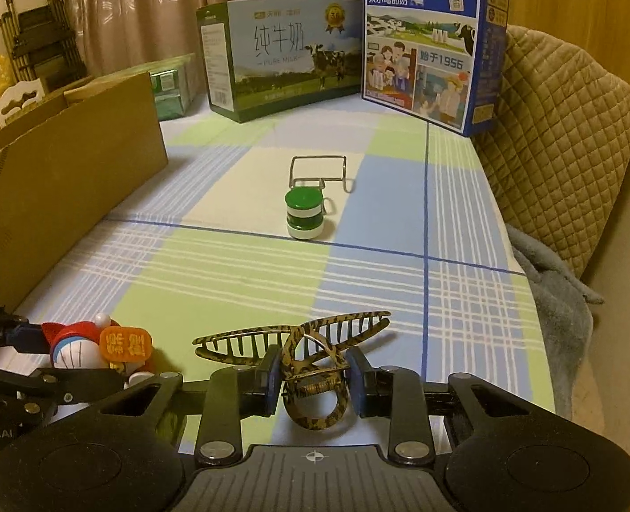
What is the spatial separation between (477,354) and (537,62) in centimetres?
55.0

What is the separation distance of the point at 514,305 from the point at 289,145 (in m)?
0.323

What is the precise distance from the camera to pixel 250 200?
1.051 ft

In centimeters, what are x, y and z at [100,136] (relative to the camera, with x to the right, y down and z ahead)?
(-22.1, -12.8, 27.8)

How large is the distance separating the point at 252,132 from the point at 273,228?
0.240 meters

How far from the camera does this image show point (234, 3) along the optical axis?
1.185 ft

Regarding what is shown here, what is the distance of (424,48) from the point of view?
417 mm

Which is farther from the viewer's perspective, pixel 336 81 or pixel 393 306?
pixel 336 81

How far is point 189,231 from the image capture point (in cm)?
28.8

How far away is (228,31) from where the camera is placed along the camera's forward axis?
389 mm

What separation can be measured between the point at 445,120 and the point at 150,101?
414mm

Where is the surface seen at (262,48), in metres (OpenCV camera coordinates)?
(-0.079, -0.318, 0.433)

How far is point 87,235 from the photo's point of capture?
0.957 feet

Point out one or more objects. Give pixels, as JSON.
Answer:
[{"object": "clip", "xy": [311, 358]}]

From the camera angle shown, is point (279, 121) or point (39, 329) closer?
point (39, 329)

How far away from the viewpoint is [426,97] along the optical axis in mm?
462

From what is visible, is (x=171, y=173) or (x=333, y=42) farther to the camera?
(x=333, y=42)

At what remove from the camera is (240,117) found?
19.02 inches
